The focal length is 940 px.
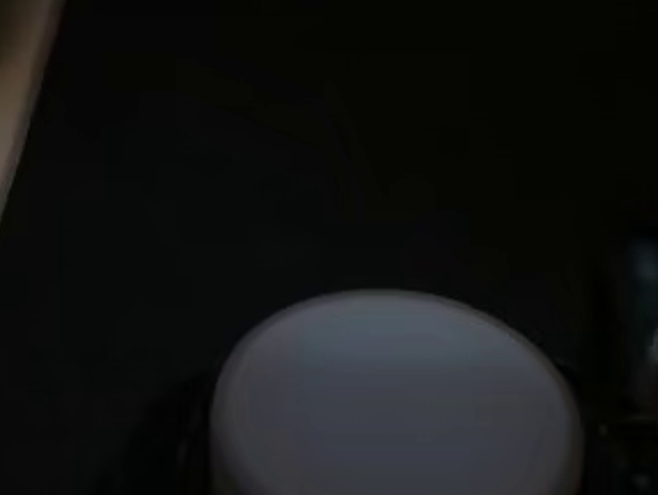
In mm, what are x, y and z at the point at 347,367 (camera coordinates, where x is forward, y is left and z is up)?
(90, -2, -12)

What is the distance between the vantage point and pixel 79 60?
1.830 feet

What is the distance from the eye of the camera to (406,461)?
0.083m

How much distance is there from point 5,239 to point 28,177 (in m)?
0.041

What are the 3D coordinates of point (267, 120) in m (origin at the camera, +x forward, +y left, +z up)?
(0.548, 0.036, 0.074)

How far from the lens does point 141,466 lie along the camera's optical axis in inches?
3.20

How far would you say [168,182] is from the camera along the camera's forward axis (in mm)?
554

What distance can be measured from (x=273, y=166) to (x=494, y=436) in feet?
1.542

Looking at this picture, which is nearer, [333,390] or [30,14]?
[333,390]

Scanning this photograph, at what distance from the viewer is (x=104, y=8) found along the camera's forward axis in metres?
0.555

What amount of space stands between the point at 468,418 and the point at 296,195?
1.520 feet

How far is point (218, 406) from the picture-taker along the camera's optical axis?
86 mm

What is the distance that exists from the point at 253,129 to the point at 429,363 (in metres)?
0.466

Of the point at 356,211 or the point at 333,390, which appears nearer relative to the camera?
the point at 333,390

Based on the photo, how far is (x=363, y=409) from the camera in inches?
3.40

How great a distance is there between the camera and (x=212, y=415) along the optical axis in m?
0.085

